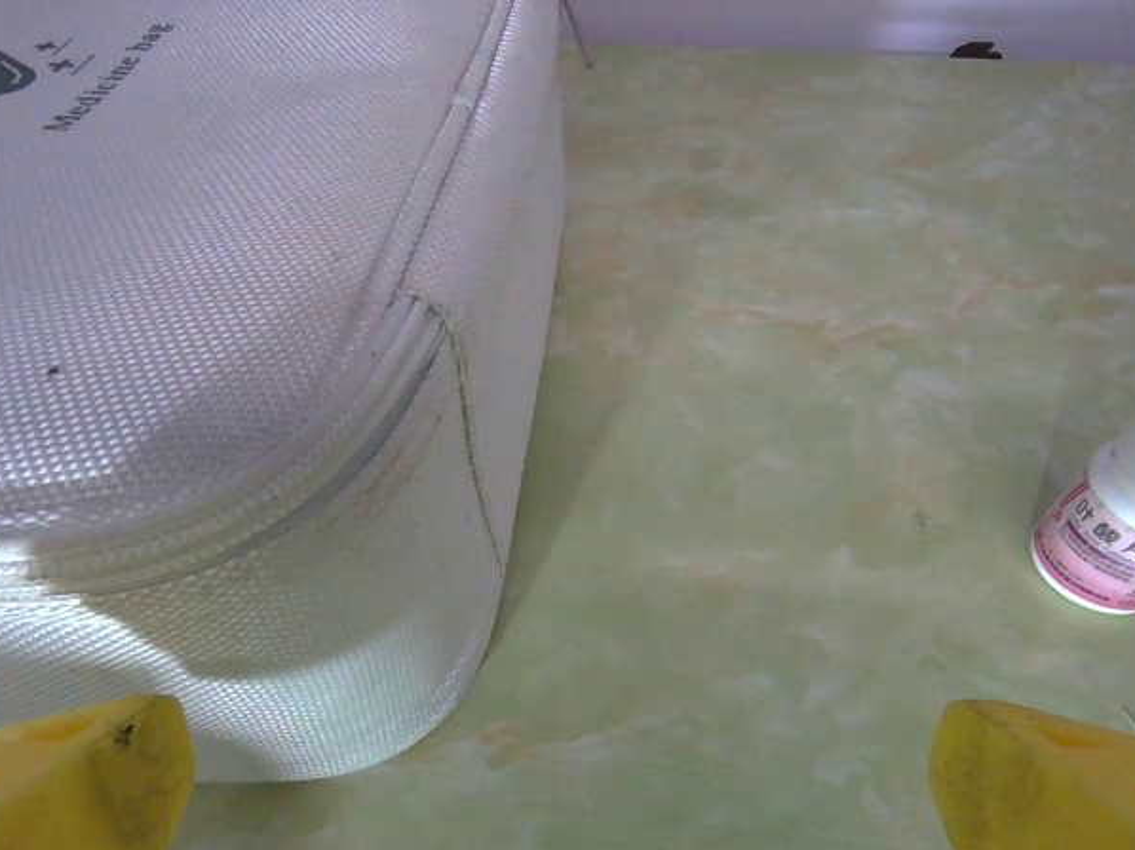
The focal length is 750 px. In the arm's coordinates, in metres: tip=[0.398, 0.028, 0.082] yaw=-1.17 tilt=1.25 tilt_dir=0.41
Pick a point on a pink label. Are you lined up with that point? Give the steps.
Pink label: at (1097, 556)
Spot straight below the gripper: (567, 843)
Offset right in the picture ≈ 0.118 m
Offset up in the picture ≈ 0.054 m
Picture right, in the arm's axes = (cos(yaw), sin(yaw)) = (cos(-1.17), sin(-1.17)) = (0.390, -0.921)
Picture up, in the arm's axes = (-sin(yaw), cos(yaw)) = (0.921, 0.390)
Move = offset right * picture right + offset up * picture up = 0.118 * (0.390, -0.921) + 0.054 * (0.921, 0.390) = (0.096, -0.088) m
New position = tip + move = (0.398, 0.028) + (0.096, -0.088) = (0.494, -0.060) m
Length of the move = sqrt(0.096^2 + (-0.088)^2) = 0.130 m
Lined up (within 0.02 m)? 0.130 >= 0.02, so no
